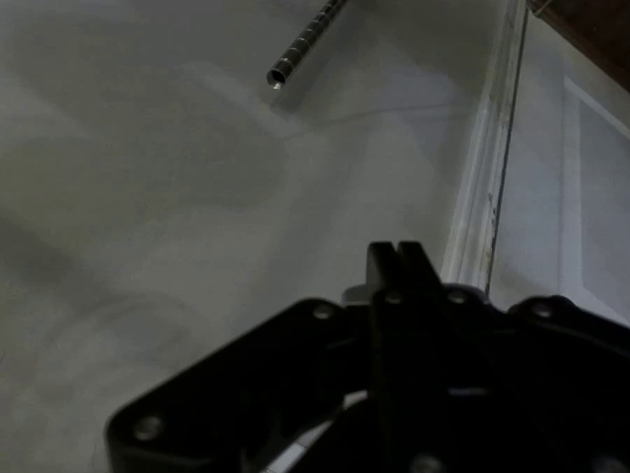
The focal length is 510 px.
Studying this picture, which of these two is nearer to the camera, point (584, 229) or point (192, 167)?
point (192, 167)

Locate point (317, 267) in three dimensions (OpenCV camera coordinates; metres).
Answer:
(0.002, 0.029, 0.486)

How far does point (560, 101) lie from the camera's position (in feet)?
3.461

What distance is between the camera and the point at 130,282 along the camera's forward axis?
15.40 inches

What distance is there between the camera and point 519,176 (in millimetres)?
779

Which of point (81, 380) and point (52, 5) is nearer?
point (81, 380)

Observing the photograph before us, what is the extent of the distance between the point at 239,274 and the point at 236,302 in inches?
1.05

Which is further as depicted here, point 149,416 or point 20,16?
point 20,16

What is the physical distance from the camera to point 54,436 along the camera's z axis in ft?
1.036

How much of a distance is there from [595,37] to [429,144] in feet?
3.068

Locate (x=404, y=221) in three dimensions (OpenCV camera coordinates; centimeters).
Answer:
(10.2, -1.7, 58.8)

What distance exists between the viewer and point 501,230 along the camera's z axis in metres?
0.669

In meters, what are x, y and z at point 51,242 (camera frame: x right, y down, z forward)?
(-0.196, 0.005, 0.378)

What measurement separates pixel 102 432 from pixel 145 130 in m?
0.267

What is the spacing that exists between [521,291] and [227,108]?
1.316 ft

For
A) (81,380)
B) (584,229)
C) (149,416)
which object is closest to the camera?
(149,416)

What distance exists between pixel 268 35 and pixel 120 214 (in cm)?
34.8

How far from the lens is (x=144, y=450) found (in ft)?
0.263

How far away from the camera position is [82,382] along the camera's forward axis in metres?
0.339

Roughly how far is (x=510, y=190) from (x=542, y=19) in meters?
0.836

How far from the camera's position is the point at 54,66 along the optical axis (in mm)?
460

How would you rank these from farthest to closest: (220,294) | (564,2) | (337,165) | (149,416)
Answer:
1. (564,2)
2. (337,165)
3. (220,294)
4. (149,416)

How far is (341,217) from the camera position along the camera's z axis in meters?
0.539
